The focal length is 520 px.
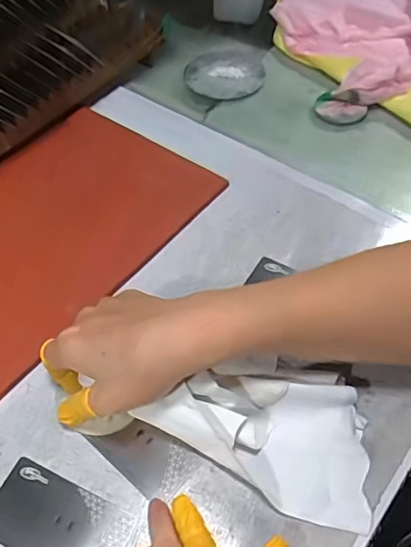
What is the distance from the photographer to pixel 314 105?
554mm

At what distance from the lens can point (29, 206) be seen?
46.0cm

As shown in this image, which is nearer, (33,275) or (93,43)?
(33,275)

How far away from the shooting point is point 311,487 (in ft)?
1.037

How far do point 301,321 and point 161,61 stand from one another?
0.417 meters

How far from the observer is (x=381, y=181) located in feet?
1.600

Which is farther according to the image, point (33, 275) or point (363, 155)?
point (363, 155)

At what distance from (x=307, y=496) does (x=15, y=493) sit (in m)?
0.182

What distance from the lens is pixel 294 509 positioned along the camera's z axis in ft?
1.008

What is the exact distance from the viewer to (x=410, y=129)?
52.7 cm

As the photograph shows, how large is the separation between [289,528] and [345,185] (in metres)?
0.302

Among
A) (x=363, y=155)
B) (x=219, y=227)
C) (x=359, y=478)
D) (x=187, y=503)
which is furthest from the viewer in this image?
(x=363, y=155)

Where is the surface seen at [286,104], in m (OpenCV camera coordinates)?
(0.081, -0.171, 0.557)

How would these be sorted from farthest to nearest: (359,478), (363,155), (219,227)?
1. (363,155)
2. (219,227)
3. (359,478)

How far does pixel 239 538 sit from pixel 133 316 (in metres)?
0.148

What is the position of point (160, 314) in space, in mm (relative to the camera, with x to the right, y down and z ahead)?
(-26, 24, 294)

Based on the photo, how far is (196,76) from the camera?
58.5cm

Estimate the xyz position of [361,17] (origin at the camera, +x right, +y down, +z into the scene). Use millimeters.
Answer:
(167, -274, 602)

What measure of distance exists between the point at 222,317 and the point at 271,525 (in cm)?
13.1

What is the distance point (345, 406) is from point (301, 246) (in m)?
0.145

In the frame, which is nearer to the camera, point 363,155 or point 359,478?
point 359,478

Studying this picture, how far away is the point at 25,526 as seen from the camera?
0.298 metres

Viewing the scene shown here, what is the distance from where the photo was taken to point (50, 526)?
299mm
